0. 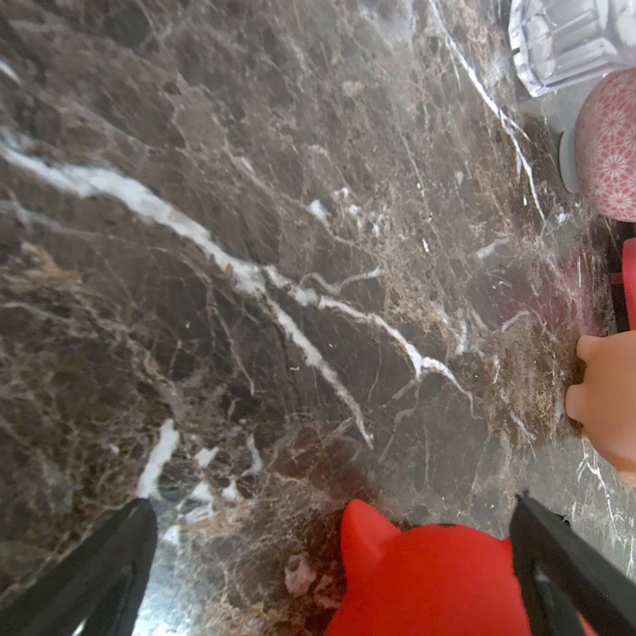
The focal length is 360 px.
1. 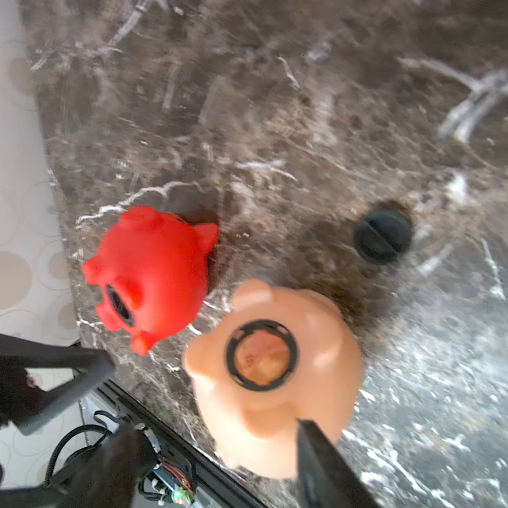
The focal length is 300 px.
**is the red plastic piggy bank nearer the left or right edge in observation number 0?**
right

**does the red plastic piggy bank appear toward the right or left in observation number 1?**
left

